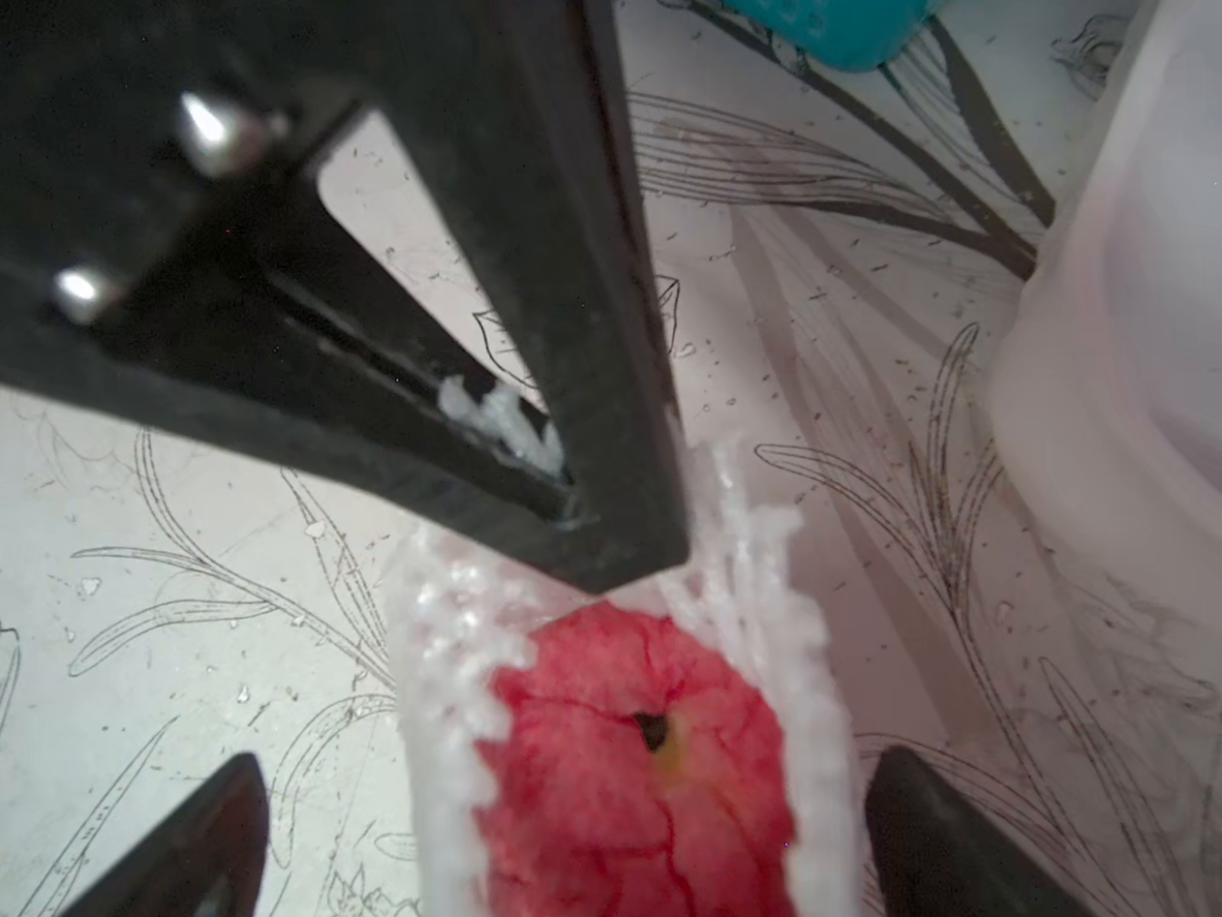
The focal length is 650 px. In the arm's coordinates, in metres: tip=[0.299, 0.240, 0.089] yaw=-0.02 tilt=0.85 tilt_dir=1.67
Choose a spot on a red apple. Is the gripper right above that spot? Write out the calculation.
Red apple: pixel (636, 829)
Where the gripper would land: (578, 787)
Offset right in the picture ~ 0.009 m
Offset up in the picture ~ -0.005 m
Picture right, in the arm's axes = (cos(yaw), sin(yaw)) = (cos(-0.02), sin(-0.02)) = (1.000, -0.020)
Picture up, in the arm's axes = (-sin(yaw), cos(yaw)) = (0.020, 1.000)
Move = offset right * picture right + offset up * picture up = 0.009 * (1.000, -0.020) + (-0.005) * (0.020, 1.000) = (0.009, -0.005) m
Goal = tip + move = (0.299, 0.240) + (0.009, -0.005) = (0.308, 0.235) m
Length of the move = sqrt(0.009**2 + (-0.005)**2) = 0.010 m
Lined up (within 0.02 m)? 0.010 < 0.02, so yes
